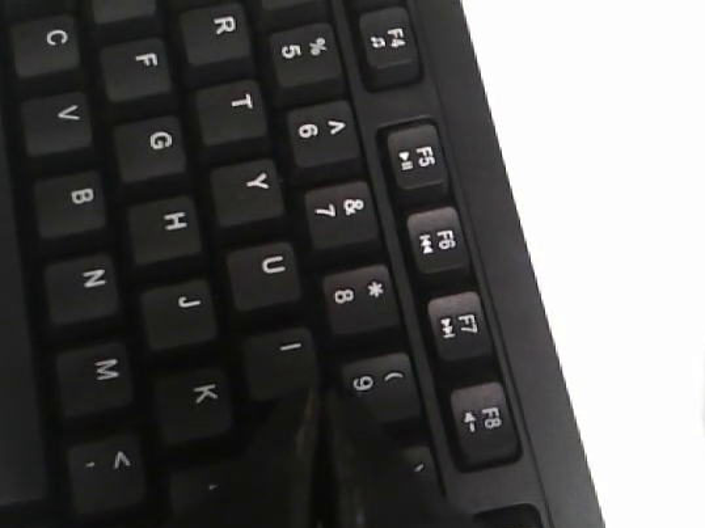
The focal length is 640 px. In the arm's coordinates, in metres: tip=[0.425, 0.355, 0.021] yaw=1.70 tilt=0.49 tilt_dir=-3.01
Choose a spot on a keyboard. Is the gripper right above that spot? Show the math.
Keyboard: pixel (197, 210)
Spot straight below the gripper: (320, 461)
Error right in the image ≈ -0.028 m
Error up in the image ≈ 0.052 m
Image right, in the arm's axes = (cos(yaw), sin(yaw)) = (cos(1.70), sin(1.70)) = (-0.129, 0.992)
Image up, in the arm's axes = (-sin(yaw), cos(yaw)) = (-0.992, -0.129)
Move = error right × image right + error up × image up = -0.028 × (-0.129, 0.992) + 0.052 × (-0.992, -0.129) = (-0.048, -0.034) m
Target = tip + move = (0.425, 0.355) + (-0.048, -0.034) = (0.377, 0.321) m
Distance to move = √((-0.048)² + (-0.034)²) = 0.059 m
Lined up (within 0.02 m)? 0.059 ≥ 0.02, so no
